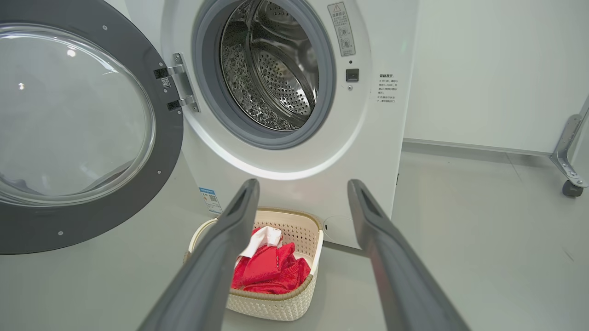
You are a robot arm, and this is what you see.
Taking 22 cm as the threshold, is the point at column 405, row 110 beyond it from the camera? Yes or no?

Yes.

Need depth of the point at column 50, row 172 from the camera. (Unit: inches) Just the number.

13.7

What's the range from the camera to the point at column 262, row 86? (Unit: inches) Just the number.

35.1

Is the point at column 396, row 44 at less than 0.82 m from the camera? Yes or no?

Yes.

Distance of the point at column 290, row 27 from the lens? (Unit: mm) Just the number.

701

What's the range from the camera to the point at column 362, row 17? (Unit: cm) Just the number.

33.0

